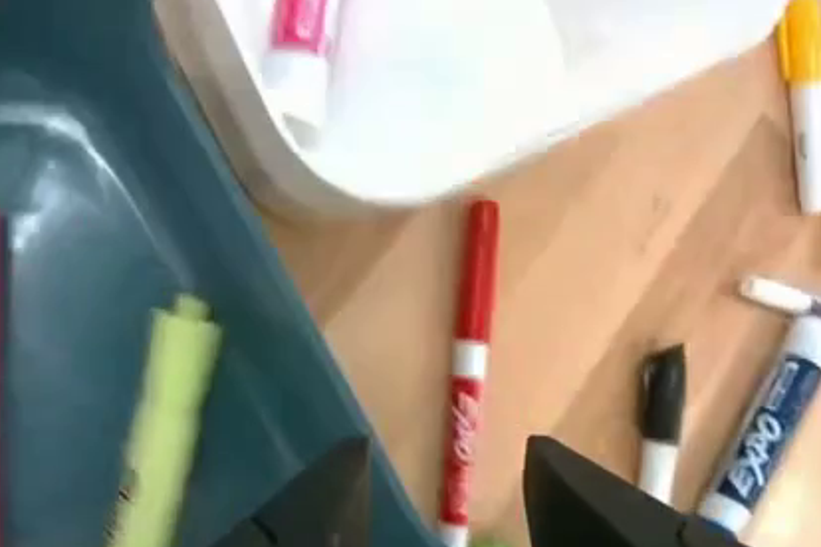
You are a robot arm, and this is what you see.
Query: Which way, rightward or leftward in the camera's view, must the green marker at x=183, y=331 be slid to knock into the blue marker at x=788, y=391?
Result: rightward
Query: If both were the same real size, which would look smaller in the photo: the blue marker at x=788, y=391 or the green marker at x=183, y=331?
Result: the blue marker
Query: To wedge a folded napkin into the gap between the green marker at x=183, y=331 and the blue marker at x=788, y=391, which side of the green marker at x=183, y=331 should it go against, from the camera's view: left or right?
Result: right
